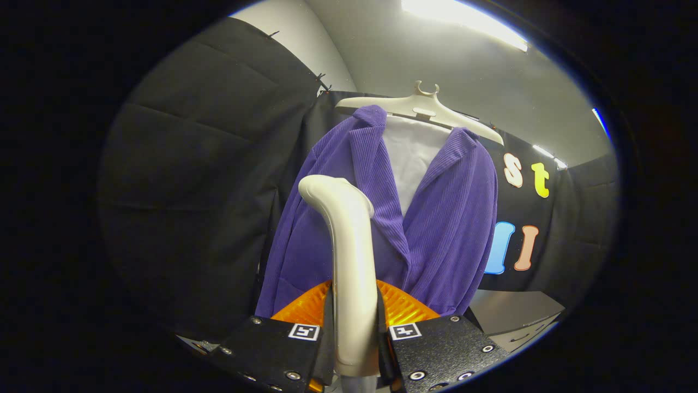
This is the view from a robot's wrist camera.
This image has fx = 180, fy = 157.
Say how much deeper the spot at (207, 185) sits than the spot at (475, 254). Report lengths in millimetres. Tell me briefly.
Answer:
Looks like 269 mm.
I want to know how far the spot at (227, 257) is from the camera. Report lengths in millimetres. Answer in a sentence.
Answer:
It's 597 mm away.
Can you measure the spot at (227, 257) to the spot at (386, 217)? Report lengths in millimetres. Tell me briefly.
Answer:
~744 mm
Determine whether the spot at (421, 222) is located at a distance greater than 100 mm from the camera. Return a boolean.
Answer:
true
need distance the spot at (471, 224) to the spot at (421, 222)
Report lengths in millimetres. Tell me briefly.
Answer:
88 mm or so.
